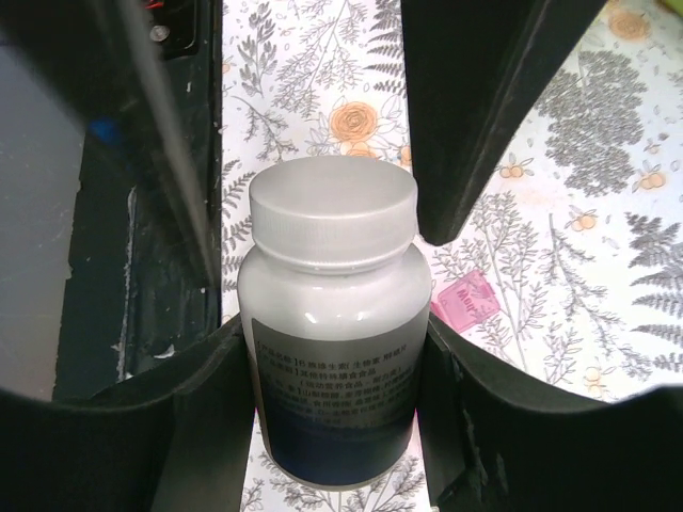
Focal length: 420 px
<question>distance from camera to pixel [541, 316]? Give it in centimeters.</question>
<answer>27.8 centimeters.</answer>
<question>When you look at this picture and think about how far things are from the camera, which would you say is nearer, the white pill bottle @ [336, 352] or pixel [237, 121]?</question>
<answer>the white pill bottle @ [336, 352]</answer>
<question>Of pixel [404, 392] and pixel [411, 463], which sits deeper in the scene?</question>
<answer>Pixel [411, 463] is the farther one.</answer>
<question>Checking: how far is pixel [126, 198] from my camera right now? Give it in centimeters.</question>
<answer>It's 35.3 centimeters away.</answer>
